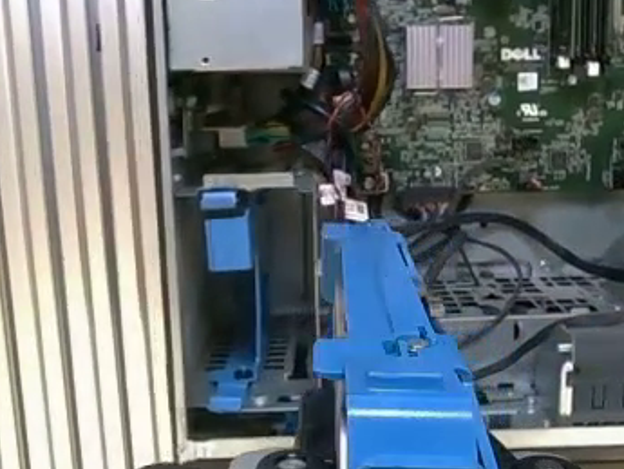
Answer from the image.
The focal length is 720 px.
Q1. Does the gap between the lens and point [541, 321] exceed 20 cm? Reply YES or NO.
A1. YES

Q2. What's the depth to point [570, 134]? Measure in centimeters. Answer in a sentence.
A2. The camera sees point [570, 134] at a depth of 49.1 cm.

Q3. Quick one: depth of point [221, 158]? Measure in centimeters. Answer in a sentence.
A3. Point [221, 158] appears at a camera distance of 38.7 cm.

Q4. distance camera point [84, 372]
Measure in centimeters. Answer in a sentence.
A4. The picture puts point [84, 372] at a depth of 56.0 cm.

